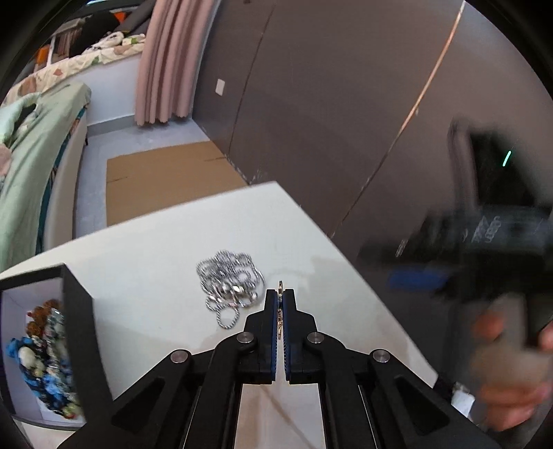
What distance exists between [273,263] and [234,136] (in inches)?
38.40

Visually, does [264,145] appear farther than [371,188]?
Yes

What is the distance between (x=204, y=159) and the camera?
1056 mm

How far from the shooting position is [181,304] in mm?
167

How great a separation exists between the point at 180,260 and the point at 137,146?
1.232m

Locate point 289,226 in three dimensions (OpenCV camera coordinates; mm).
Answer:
(14, -18, 265)

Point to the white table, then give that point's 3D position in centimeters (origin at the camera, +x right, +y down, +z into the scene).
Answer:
[145,276], at (-12.4, 3.4, 16.9)

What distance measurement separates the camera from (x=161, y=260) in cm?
18.6

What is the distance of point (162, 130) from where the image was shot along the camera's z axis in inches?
45.72

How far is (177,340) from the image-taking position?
0.147m

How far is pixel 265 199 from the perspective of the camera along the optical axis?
11.20 inches

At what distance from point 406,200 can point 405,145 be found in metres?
0.143

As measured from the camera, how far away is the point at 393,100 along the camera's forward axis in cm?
39.9

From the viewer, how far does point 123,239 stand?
182mm

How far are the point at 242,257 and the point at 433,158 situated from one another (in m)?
0.489

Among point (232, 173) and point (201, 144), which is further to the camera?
point (201, 144)

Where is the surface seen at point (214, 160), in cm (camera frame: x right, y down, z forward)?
(-35.2, -44.3, 107.6)

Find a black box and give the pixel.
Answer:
(81, 321)
